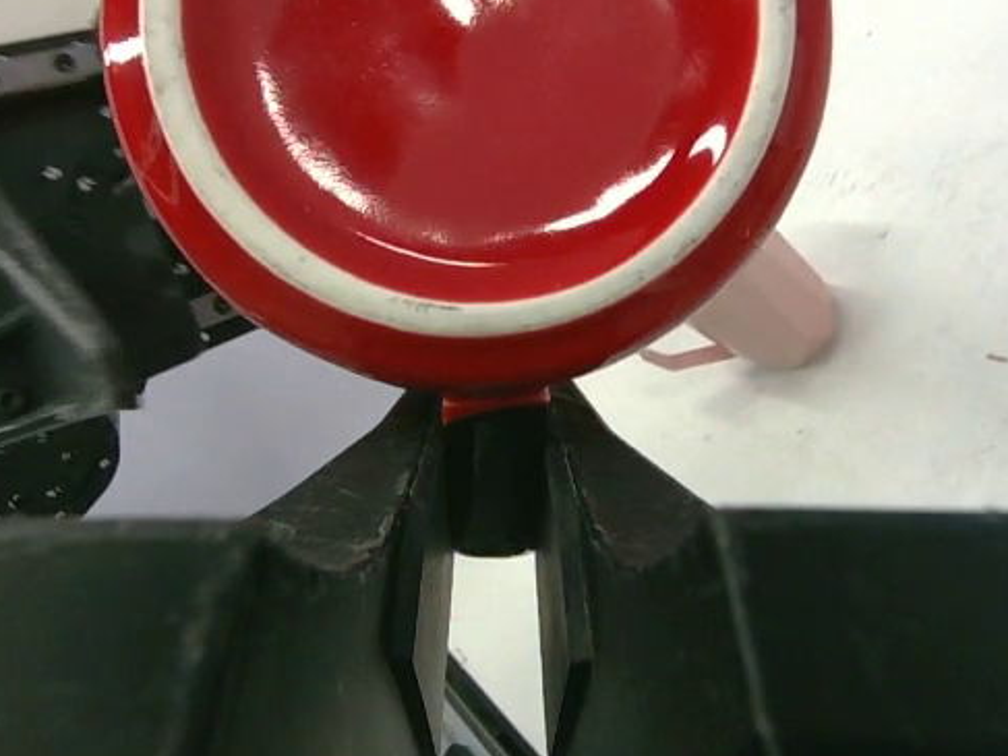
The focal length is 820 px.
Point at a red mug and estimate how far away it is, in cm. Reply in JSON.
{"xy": [468, 59], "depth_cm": 10.9}
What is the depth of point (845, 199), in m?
0.58
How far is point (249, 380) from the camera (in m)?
0.68
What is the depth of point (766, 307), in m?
0.49
